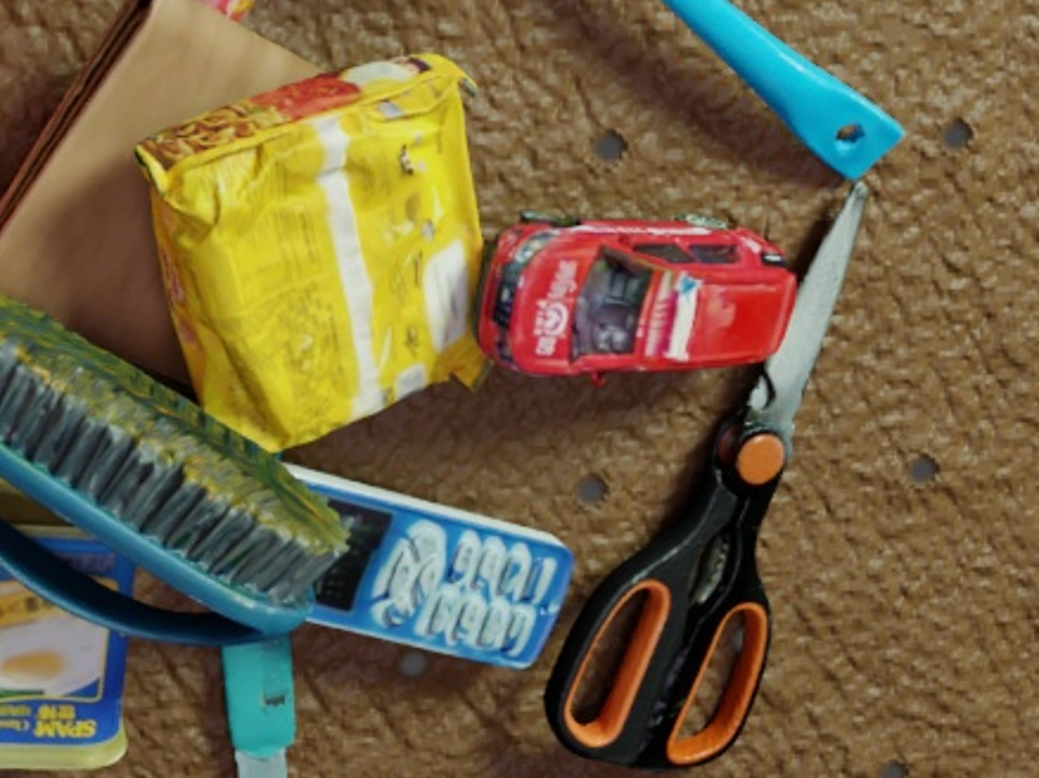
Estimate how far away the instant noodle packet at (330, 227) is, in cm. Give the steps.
Endpoints: (292, 81), (372, 415)
Real size: about 10.8 cm
Apparent size = sqrt((372 - 292)^2 + (415 - 81)^2) = 343 px
Focal length: about 2180 px
Distance from the camera = focal length * real size / apparent size = 2180 * 10.8 / 343 = 68.6 cm
